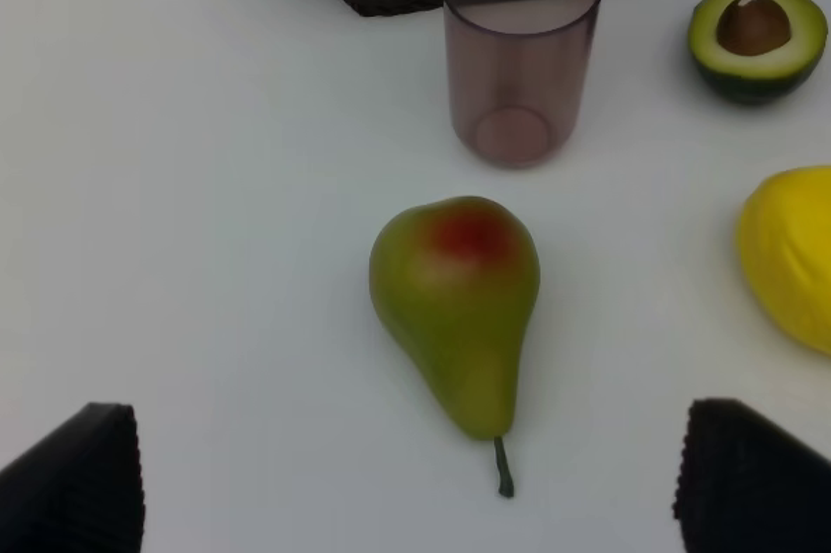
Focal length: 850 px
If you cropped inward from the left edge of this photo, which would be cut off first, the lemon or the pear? The pear
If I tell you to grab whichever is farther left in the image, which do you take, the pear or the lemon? The pear
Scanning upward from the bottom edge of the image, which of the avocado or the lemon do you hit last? The avocado
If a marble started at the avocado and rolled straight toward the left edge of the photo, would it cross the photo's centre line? Yes
